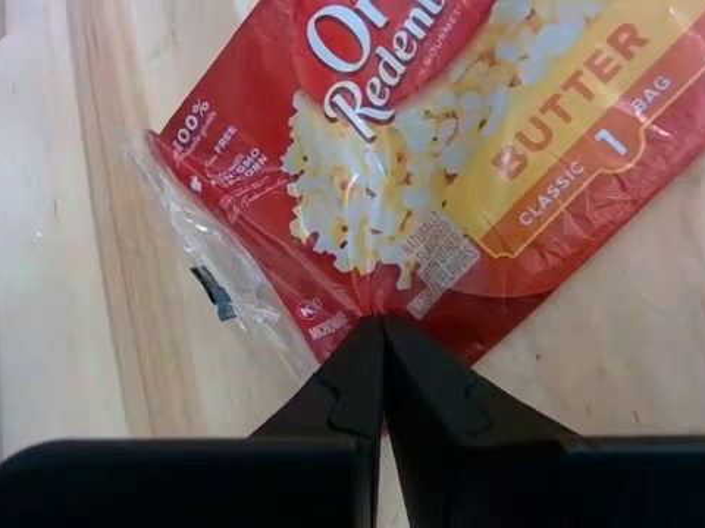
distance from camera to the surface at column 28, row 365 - 16 centimeters.
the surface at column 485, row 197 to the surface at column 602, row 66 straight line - 3 centimeters.
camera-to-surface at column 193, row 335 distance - 13 centimeters.
